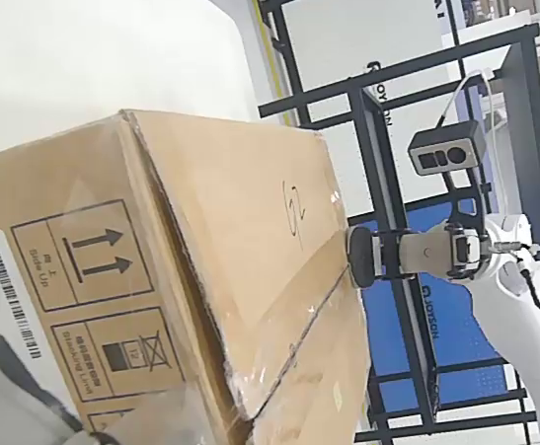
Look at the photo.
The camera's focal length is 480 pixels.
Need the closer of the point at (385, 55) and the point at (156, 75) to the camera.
the point at (156, 75)
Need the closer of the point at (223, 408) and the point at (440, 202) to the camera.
the point at (223, 408)
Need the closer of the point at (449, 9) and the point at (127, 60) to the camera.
the point at (127, 60)
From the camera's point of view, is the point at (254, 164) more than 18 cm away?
yes
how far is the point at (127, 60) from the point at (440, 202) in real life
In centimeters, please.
Looks like 283.2 cm.
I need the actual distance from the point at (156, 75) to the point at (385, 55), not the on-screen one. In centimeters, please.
Around 284.2 cm, point to point.
